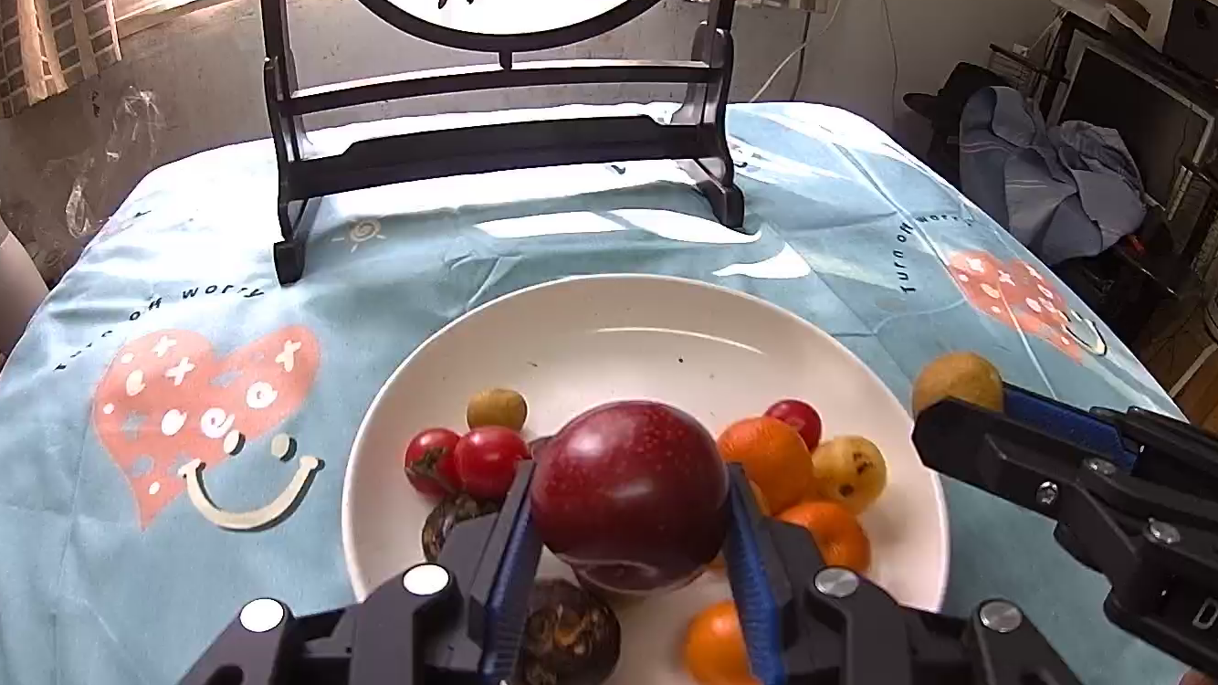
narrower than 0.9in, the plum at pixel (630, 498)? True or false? False
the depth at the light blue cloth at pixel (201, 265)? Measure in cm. 33.5cm
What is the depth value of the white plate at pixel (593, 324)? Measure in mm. 305mm
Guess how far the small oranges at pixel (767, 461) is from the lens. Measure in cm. 21.3cm
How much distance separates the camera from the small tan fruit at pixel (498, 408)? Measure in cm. 24.3cm
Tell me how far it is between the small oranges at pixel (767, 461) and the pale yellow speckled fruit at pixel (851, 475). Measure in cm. 4.1cm
